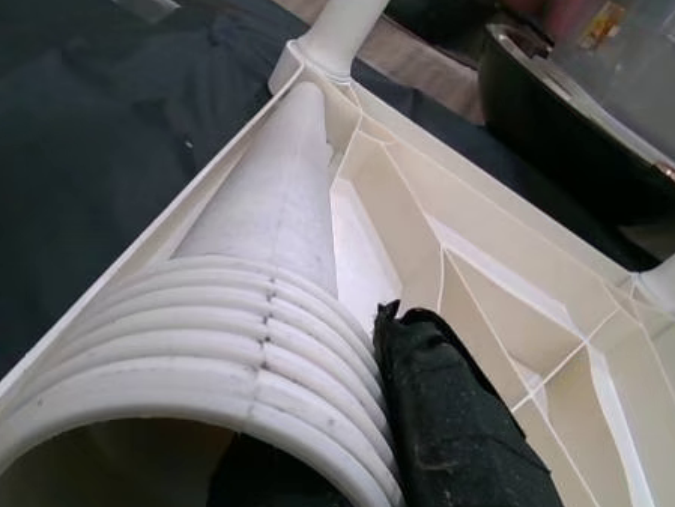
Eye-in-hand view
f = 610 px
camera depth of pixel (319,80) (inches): 16
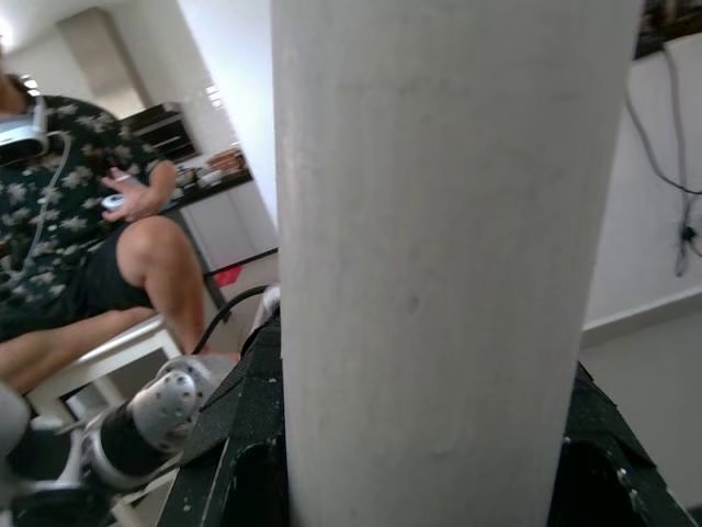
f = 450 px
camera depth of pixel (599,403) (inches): 3
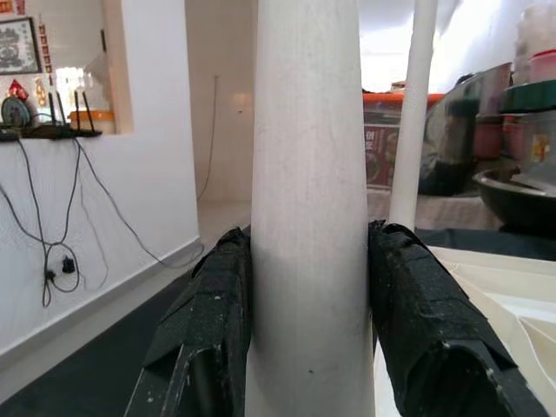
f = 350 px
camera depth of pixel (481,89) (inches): 38
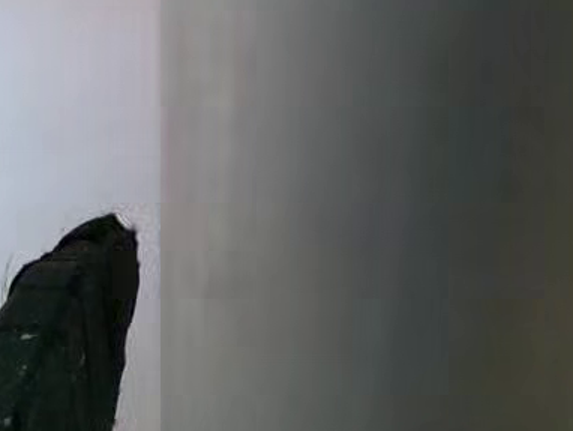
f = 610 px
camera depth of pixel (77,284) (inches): 3
